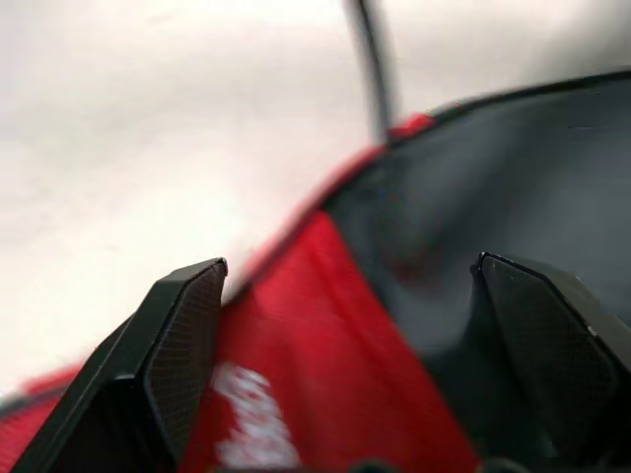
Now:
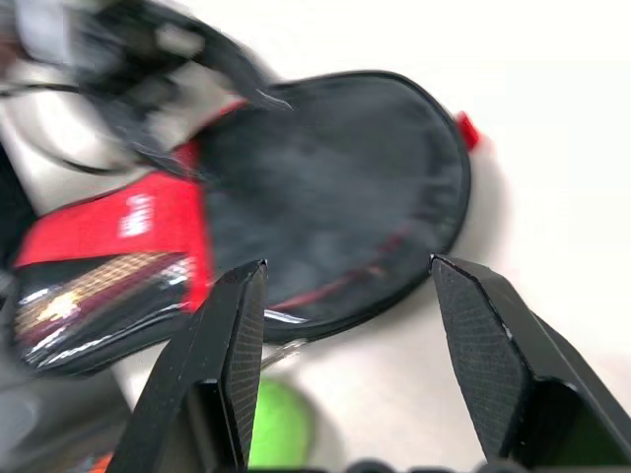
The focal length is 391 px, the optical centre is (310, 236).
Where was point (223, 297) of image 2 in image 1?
on the gripper
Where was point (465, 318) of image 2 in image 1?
on the gripper
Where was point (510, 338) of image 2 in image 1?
on the gripper
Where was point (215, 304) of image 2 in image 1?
on the gripper
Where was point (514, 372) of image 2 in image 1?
on the gripper
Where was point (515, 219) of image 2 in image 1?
out of view
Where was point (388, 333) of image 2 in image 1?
out of view
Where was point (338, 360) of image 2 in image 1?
out of view
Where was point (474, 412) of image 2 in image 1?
on the gripper
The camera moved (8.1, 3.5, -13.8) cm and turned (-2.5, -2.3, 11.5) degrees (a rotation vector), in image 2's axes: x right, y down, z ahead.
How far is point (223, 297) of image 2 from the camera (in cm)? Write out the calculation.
Same point in image 1: it moves with the camera, so can't triangulate
Depth ≈ 7.7 cm
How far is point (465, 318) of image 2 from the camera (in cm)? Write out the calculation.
Same point in image 1: it moves with the camera, so can't triangulate
Depth ≈ 8.3 cm
